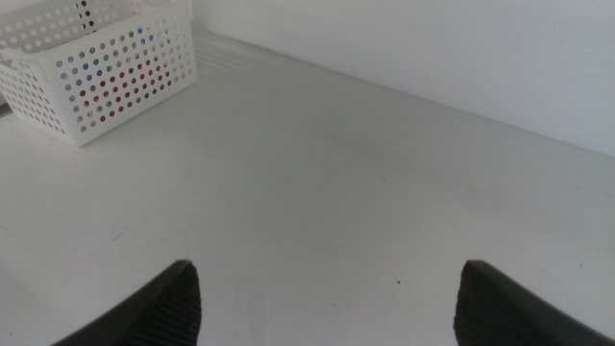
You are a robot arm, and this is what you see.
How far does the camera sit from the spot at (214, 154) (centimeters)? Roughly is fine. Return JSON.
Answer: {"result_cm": 59}
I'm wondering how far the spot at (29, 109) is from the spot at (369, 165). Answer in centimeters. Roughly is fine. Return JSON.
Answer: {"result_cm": 47}
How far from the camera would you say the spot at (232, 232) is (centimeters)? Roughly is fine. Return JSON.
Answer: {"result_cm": 49}
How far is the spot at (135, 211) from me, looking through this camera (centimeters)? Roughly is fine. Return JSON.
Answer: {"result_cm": 51}
